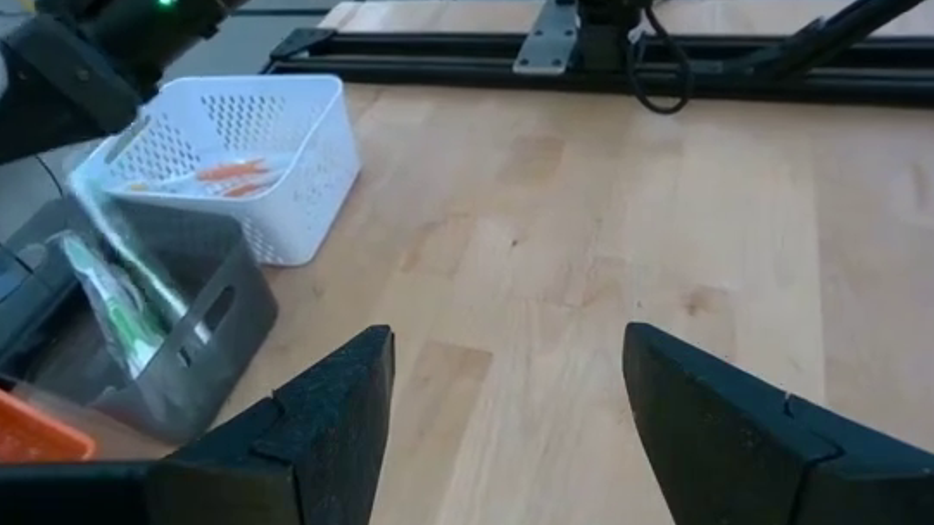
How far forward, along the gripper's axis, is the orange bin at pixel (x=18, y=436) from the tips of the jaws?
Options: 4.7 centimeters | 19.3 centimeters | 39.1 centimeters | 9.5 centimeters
19.3 centimeters
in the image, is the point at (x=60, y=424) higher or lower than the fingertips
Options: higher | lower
lower
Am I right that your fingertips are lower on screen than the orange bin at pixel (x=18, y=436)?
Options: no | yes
no
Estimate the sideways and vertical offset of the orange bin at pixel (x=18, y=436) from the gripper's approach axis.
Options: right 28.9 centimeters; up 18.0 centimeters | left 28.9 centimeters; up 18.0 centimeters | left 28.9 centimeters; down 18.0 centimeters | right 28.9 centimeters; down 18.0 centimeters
left 28.9 centimeters; down 18.0 centimeters
